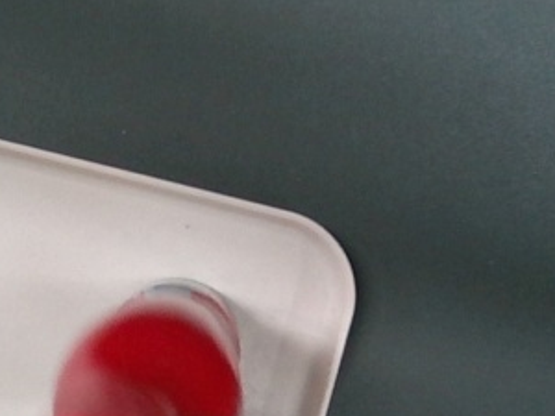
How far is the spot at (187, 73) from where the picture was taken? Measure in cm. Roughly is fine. about 31 cm
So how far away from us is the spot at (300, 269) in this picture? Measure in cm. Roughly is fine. about 31 cm
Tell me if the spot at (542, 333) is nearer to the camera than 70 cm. yes
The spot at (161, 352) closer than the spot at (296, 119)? yes
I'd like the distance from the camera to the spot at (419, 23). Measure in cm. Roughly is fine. about 32 cm
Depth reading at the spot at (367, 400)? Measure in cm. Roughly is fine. about 31 cm
